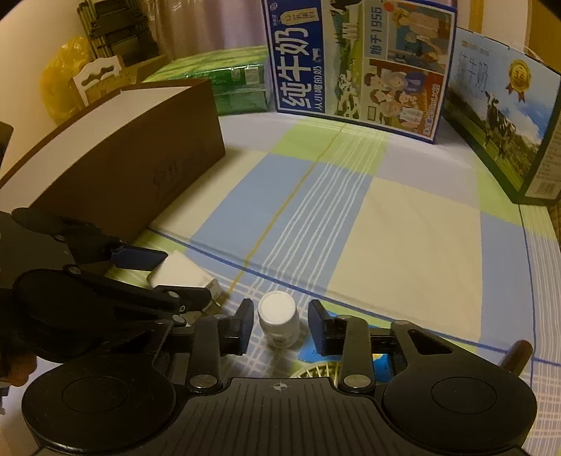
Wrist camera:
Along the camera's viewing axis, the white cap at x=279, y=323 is 6.1 in out.
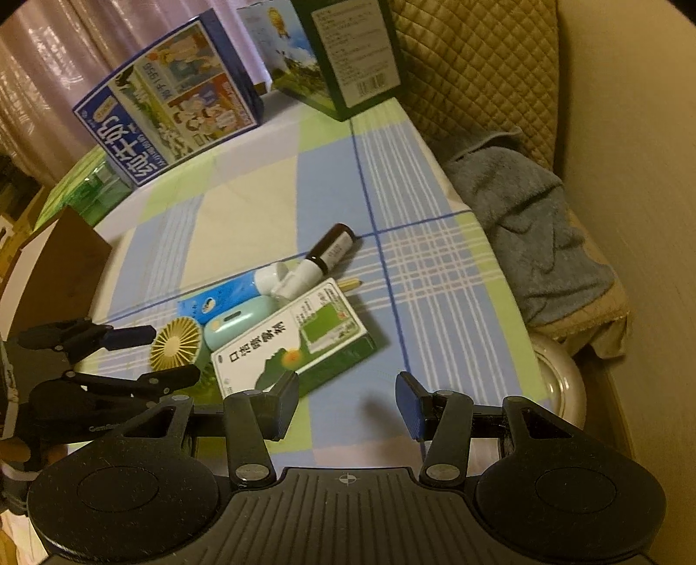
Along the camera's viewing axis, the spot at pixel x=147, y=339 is 10.2 in out.
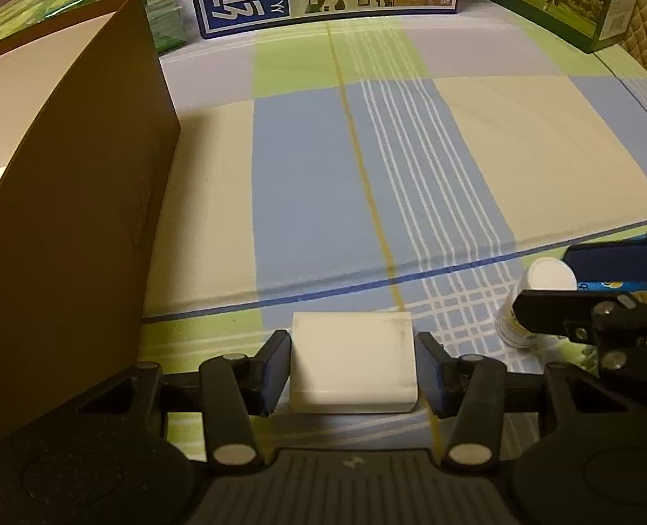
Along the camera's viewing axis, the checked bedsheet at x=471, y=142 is 10.1 in out.
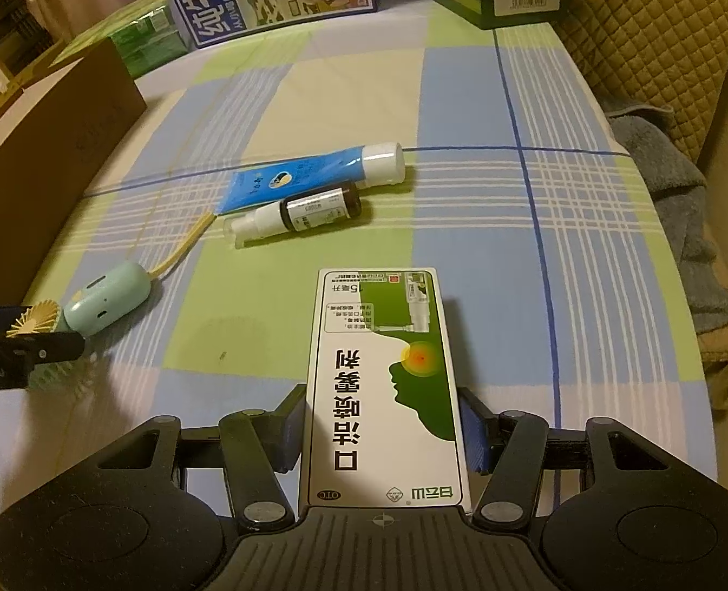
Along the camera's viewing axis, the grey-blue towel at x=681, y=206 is 18.7 in out.
